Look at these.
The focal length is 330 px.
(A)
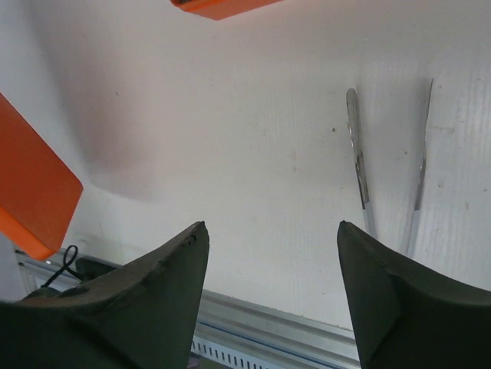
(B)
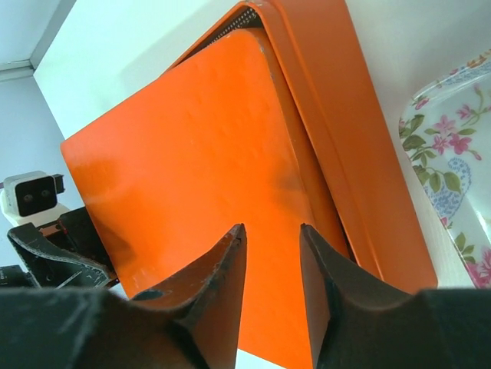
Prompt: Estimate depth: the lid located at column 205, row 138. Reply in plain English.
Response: 18.7 centimeters.

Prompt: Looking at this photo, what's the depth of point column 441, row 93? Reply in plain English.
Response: Maybe 14.3 centimeters.

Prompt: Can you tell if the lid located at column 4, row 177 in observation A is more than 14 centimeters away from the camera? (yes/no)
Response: Yes

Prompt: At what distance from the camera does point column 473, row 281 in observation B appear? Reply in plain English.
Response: Its depth is about 16.0 centimeters.

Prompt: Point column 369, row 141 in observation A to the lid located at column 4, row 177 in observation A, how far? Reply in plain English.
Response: About 34.6 centimeters apart.

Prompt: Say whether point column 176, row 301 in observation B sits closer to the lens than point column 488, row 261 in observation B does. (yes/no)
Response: Yes

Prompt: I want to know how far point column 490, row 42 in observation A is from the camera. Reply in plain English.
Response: Maybe 24.3 centimeters.

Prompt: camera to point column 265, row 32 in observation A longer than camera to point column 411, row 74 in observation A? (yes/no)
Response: Yes

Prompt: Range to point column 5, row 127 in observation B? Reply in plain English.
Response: The camera is 76.9 centimeters from point column 5, row 127 in observation B.

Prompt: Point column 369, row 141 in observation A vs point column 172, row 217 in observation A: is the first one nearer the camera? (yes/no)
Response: Yes

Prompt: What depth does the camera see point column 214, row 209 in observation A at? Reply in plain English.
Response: Looks like 43.3 centimeters.

